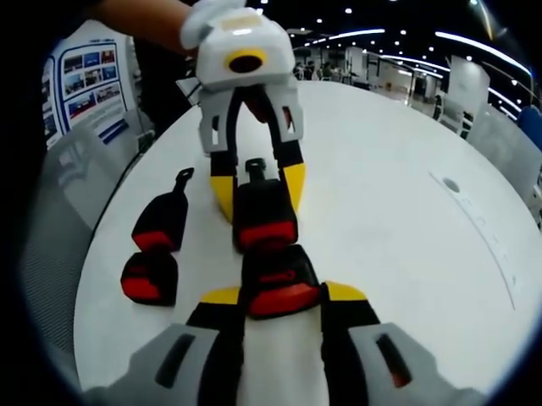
Question: Is the surface at [230, 110] nearer the camera than the surface at [384, 79] is?
Answer: yes

Question: Is the separation between the surface at [283, 282] and the camera under 40 mm?
Answer: no

Question: How far away from the viewer does the surface at [257, 83] sit in mm? A rough figure will do.
Answer: roughly 123 mm

Question: What's the camera's distance to the surface at [319, 292] in mm? A rough figure will do.
Answer: roughly 100 mm

Question: By how much does the camera's distance to the surface at [401, 127] exceed its distance to the surface at [223, 81] in mm? A rough figure will do.
Answer: roughly 285 mm

